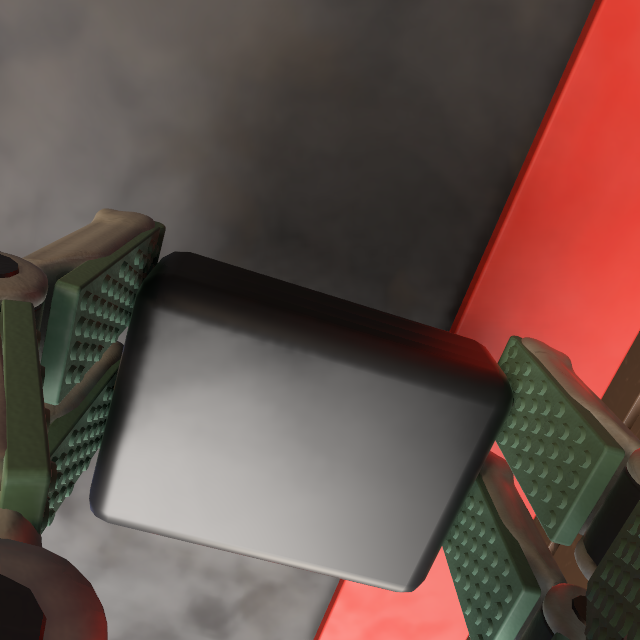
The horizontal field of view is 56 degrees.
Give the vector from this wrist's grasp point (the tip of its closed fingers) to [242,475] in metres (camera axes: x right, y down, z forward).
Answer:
(-0.014, 0.014, -0.004)

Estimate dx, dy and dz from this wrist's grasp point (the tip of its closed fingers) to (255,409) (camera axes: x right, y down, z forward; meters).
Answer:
(-0.010, 0.000, -0.009)

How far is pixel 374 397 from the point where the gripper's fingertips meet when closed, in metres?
0.017

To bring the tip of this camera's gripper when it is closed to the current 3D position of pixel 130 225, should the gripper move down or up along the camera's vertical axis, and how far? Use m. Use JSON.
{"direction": "up", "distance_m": 0.036}

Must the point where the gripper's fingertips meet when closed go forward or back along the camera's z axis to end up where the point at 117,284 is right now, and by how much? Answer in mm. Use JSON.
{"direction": "back", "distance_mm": 28}

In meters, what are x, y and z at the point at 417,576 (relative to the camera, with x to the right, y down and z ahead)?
(0.022, 0.058, 0.136)

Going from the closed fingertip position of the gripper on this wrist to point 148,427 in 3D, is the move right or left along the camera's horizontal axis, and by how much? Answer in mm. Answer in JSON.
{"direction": "left", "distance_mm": 32}

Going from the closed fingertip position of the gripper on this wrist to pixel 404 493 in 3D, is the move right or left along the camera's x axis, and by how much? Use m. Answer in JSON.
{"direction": "right", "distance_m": 0.020}

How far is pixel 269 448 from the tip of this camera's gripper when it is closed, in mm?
13

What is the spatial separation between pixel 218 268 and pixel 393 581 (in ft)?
0.264

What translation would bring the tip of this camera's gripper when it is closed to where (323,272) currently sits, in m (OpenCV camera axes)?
(0.003, -0.032, 0.044)

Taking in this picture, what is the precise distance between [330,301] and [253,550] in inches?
2.26

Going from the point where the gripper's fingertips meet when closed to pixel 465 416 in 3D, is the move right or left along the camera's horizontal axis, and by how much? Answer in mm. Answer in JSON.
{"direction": "right", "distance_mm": 32}

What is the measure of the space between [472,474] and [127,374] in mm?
74

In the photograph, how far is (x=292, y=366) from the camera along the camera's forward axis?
115 mm

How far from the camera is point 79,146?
0.160 metres

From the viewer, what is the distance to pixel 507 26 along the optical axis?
149 mm

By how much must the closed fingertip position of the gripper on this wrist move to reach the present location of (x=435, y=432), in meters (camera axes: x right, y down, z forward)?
(0.026, 0.005, -0.006)

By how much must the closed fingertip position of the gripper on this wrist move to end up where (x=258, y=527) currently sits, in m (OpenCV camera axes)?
(-0.011, 0.027, 0.001)

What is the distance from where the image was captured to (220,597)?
0.703 feet
